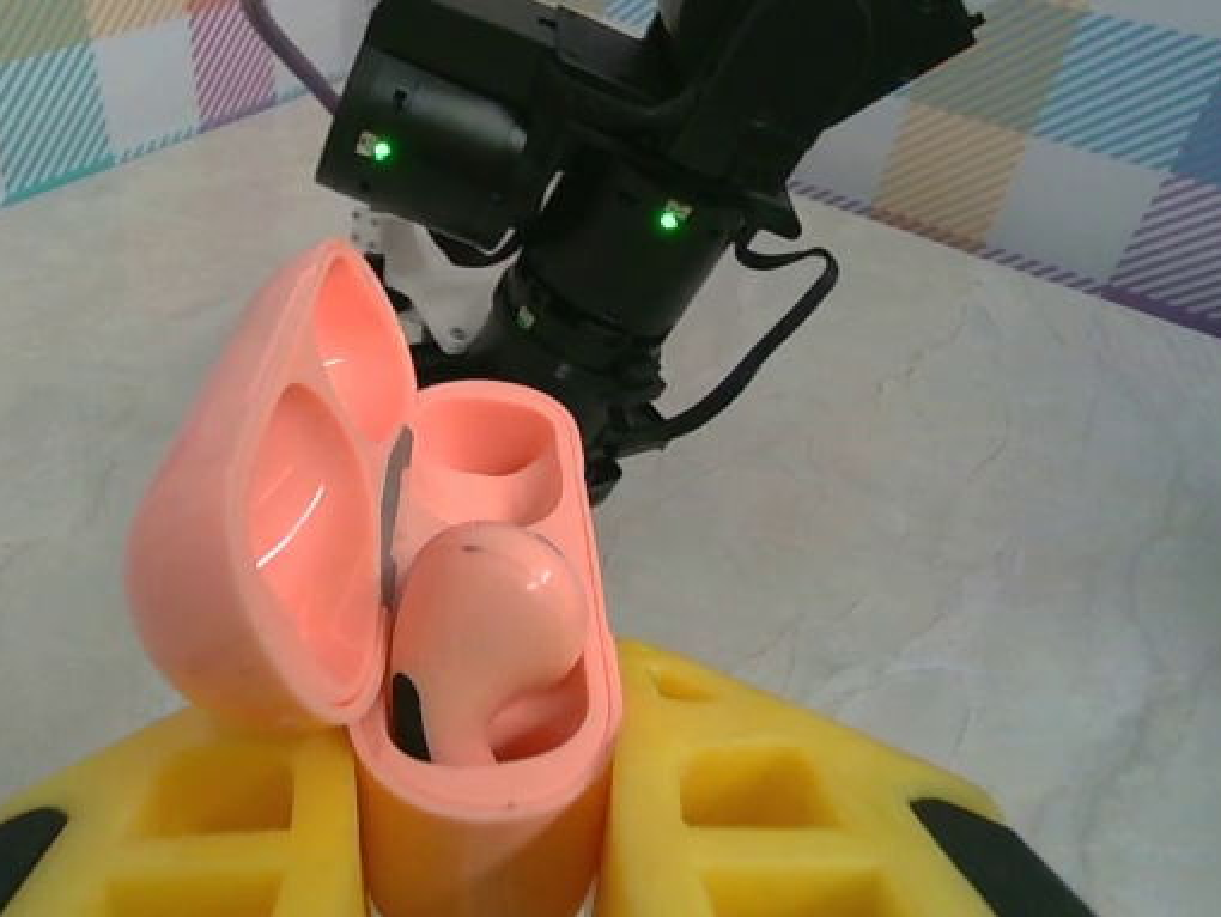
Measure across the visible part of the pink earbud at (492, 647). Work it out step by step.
Physical size ≈ 1.4 cm
Edge pixels: (393, 627), (576, 664)
Size in pixels = √((576 - 393)² + (664 - 627)²) = 187 px
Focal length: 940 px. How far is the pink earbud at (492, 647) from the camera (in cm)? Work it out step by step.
Distance = focal length · physical size / size in pixels = 940 · 1.4 / 187 = 7.0 cm
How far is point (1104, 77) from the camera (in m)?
0.63
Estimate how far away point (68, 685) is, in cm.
33.9
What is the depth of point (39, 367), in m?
0.48
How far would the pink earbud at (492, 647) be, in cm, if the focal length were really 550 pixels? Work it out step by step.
Distance = focal length · physical size / size in pixels = 550 · 1.4 / 187 = 4.1 cm
